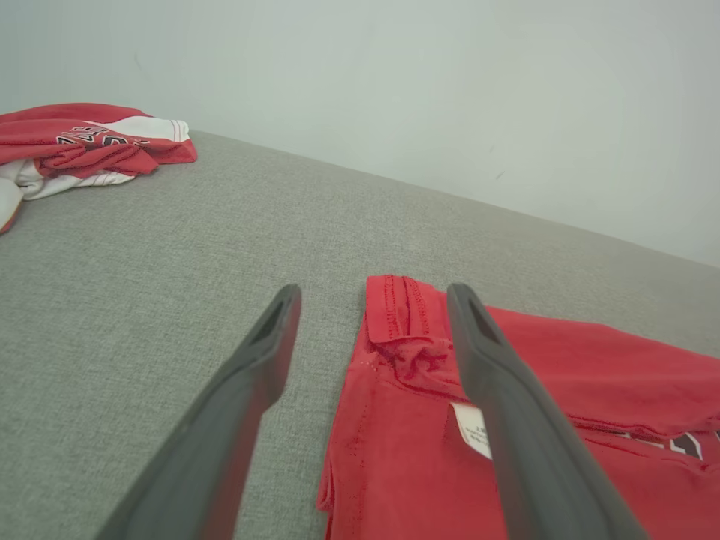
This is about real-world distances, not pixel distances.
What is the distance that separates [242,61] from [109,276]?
0.450 meters

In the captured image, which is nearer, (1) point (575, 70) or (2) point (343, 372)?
(2) point (343, 372)

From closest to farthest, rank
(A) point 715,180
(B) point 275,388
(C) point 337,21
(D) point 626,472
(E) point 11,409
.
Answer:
(B) point 275,388
(E) point 11,409
(D) point 626,472
(C) point 337,21
(A) point 715,180

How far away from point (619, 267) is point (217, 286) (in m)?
0.399

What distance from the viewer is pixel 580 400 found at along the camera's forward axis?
20.3 centimetres

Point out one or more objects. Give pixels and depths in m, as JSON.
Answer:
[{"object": "red cloth", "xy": [564, 375], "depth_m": 0.219}, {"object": "crumpled garment", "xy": [1, 164], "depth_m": 0.237}]

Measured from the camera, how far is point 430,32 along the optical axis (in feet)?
1.672

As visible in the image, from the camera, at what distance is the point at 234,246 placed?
254mm

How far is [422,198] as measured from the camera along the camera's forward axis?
1.340 feet

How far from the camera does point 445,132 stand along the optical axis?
57.8 cm

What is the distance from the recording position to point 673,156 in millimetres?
576

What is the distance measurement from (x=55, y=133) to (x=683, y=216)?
900mm

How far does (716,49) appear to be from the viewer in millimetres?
495

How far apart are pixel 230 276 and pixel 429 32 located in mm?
473

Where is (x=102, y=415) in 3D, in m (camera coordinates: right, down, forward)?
(-0.114, 0.064, 0.156)

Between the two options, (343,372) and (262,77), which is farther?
(262,77)

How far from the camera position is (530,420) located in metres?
0.064

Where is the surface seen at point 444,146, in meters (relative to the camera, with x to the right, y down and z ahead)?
(0.138, -0.201, 0.591)
